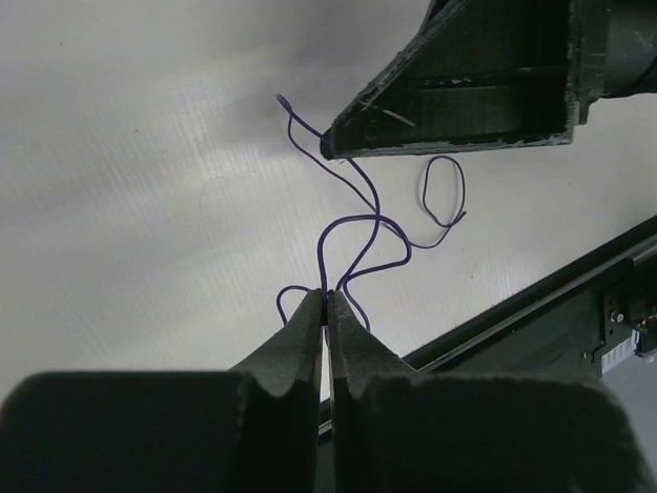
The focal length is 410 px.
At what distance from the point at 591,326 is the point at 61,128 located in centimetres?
51.2

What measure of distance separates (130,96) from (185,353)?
163 millimetres

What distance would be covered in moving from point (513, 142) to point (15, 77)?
23.5cm

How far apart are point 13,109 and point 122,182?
0.060 m

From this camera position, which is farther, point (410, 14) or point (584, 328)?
point (584, 328)

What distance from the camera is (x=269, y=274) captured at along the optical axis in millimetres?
287

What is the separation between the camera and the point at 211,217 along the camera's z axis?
10.29 inches

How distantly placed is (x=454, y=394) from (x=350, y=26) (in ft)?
0.926

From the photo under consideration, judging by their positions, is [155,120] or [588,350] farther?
[588,350]

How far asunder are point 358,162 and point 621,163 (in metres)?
0.300

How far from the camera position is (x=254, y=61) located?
0.818ft

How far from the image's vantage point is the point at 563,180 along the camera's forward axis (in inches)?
15.12

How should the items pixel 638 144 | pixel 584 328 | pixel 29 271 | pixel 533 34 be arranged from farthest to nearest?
pixel 584 328 > pixel 638 144 > pixel 29 271 > pixel 533 34

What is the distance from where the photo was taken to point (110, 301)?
0.249 m

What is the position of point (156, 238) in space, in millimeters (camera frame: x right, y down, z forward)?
(-105, -5, 251)

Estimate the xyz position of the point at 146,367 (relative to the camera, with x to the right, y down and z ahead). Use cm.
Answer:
(-11.9, 7.9, 26.8)

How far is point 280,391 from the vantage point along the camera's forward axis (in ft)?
0.131

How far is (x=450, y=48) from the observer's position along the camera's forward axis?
5.51 inches

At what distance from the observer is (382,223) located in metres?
0.314

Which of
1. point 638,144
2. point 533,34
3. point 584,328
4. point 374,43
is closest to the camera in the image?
point 533,34

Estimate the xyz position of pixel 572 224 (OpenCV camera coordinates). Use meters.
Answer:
(0.241, -0.022, 0.404)

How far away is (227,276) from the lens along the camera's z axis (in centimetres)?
27.5
